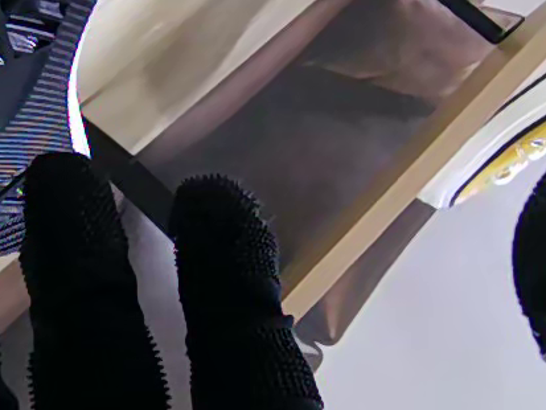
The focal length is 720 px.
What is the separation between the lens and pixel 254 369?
11.3 centimetres

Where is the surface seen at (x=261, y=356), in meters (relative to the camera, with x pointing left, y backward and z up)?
(0.002, -0.115, -0.023)

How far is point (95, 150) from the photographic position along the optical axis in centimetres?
39.0

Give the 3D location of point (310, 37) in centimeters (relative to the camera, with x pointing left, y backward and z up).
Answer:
(-3.0, -69.9, 15.6)

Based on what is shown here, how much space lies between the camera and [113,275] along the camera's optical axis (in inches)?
4.69

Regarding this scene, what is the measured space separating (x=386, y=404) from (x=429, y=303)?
0.300 ft

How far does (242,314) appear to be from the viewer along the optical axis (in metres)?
0.119

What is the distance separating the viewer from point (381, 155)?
661 mm

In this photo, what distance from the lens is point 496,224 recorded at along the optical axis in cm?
67.1

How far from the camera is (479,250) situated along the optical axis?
65.5 cm

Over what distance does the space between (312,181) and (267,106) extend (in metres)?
0.078

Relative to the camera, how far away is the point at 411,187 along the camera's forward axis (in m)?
0.407

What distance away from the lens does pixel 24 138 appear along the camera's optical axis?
173 millimetres

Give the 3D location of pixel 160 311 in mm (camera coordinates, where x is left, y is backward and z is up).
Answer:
(85, -543, -80)
